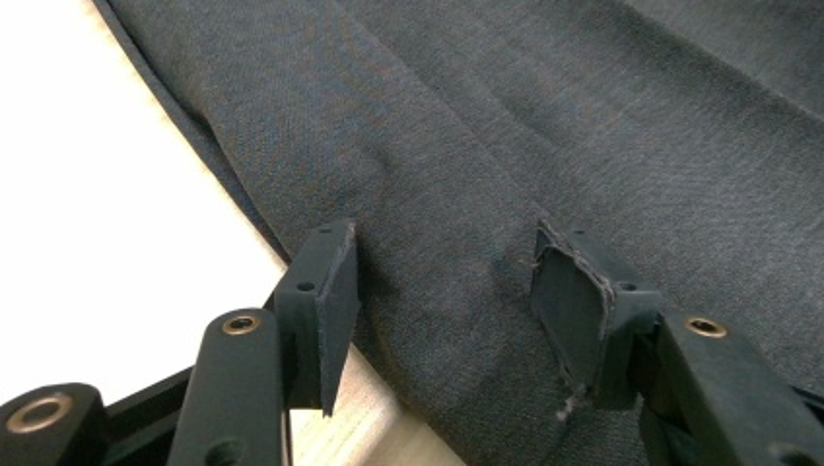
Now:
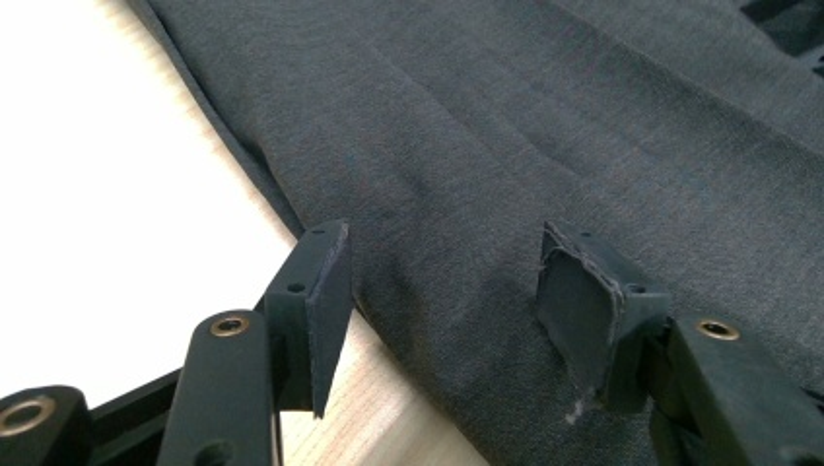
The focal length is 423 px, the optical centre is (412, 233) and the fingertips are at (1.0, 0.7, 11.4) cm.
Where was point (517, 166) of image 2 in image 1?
[491, 136]
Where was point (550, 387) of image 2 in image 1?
[541, 382]
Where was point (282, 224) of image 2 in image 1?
[234, 204]
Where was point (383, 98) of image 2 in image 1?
[345, 61]
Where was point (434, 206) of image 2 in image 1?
[401, 185]
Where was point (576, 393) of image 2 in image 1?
[567, 389]
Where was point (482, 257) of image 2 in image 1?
[454, 240]
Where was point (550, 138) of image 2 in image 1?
[527, 103]
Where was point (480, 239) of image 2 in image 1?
[452, 221]
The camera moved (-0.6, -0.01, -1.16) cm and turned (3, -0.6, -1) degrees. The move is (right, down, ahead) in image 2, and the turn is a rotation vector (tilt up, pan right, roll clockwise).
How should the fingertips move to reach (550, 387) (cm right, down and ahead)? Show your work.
Same point in image 1: (541, 382)
Lens distortion: small
Without the rotation = (541, 382) rotated by (-3, 0.6, 1) degrees = (546, 410)
Parallax in y = 410 - 387 = 23 px
Pixels from centre = 410 - 233 = 177 px
Depth = (focal length * move down - pixels from centre * move ahead) / parallax = (423 * (-0.01) - 177 * (-1.16)) / 23 = (-4.23 - (-205.32)) / 23 = 201.09 / 23 = 8.7 cm
Right of the camera = (x - centre x) * depth / focal length = (550 - 412) * 8.7 / 423 = 2.8 cm
Down from the camera = (y - centre y) * depth / focal length = (387 - 233) * 8.7 / 423 = 3.2 cm
Offset = (right, down, depth) - fingertips = (2.8, 3.2, 8.7) - (1.0, 0.7, 11.4) = (1.8, 2.5, -2.7) cm
Between the fingers? maybe
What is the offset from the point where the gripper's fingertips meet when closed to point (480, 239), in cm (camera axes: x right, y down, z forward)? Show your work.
Same point in image 1: (452, 221)
Lens distortion: small, but the point shifts too little to triangulate reliably
Depth ~ 12.5 cm
Right of the camera = (x - centre x) * depth / focal length = (480 - 412) * 12.5 / 423 = 2.0 cm
Down from the camera = (y - centre y) * depth / focal length = (239 - 233) * 12.5 / 423 = 0.2 cm
Offset = (right, down, depth) - fingertips = (2.0, 0.2, 12.5) - (1.0, 0.7, 11.4) = (1.0, -0.5, 1.1) cm
Between the fingers? maybe
